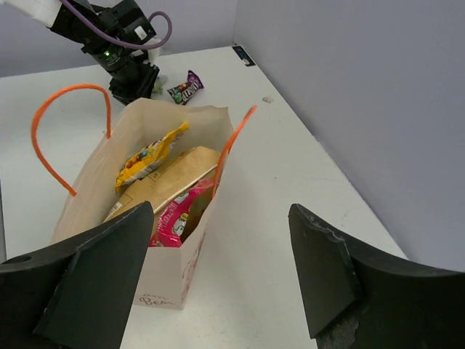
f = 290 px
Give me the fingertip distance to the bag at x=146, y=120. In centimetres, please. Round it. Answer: Roughly 27 centimetres.
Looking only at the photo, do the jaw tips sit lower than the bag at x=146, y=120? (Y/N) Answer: Y.
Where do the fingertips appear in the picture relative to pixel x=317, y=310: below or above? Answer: In the picture, the fingertips are above pixel x=317, y=310.
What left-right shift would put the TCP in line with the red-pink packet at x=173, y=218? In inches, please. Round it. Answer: It's 2 inches left.
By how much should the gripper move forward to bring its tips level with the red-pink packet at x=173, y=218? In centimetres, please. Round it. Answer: Around 7 centimetres to go.
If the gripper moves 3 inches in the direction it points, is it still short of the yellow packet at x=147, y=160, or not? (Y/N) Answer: Y
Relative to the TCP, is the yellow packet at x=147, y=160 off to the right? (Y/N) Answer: N
